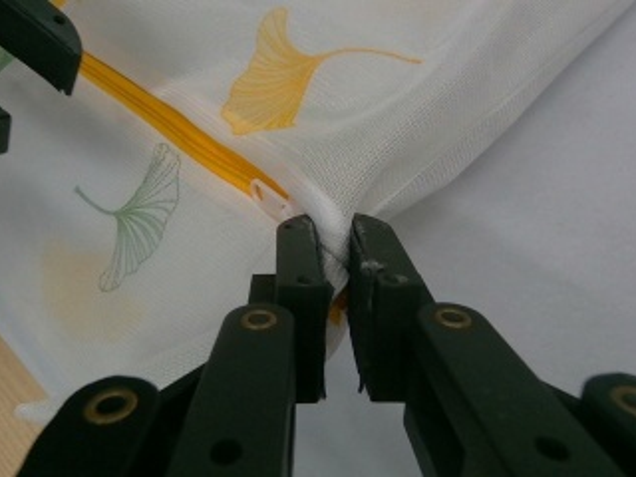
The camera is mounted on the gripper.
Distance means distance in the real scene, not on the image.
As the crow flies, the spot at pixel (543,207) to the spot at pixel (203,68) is 14.2 cm.
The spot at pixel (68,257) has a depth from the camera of 17.7 cm.
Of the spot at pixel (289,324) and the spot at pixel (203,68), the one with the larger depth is the spot at pixel (203,68).
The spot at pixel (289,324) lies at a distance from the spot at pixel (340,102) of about 10.4 cm.
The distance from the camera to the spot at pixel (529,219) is 13.9 cm.
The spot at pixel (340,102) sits 15.1 cm from the camera.
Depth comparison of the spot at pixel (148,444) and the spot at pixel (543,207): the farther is the spot at pixel (543,207).
